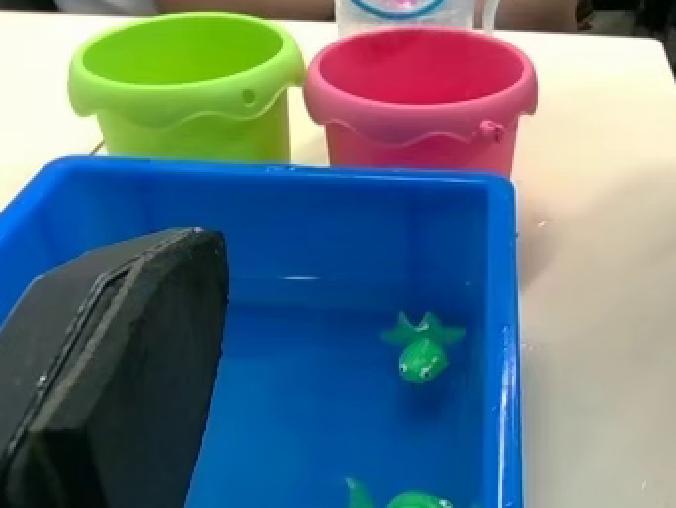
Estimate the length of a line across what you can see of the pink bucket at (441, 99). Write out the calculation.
Actual span: about 10.7 cm
Edges: (305, 90), (533, 106)
Apparent span = sqrt((533 - 305)^2 + (106 - 90)^2) = 229 px
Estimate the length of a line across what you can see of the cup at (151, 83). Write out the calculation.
Actual span: about 10.1 cm
Edges: (70, 79), (285, 90)
Apparent span = sqrt((285 - 70)^2 + (90 - 79)^2) = 215 px
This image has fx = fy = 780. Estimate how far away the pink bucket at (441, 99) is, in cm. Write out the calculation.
Distance = focal length * actual span / apparent span = 780 * 10.7 / 229 = 36.4 cm
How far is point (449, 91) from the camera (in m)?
0.43
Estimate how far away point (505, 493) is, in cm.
20.0
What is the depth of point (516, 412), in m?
0.22
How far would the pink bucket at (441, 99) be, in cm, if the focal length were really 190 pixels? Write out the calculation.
Distance = focal length * actual span / apparent span = 190 * 10.7 / 229 = 8.9 cm
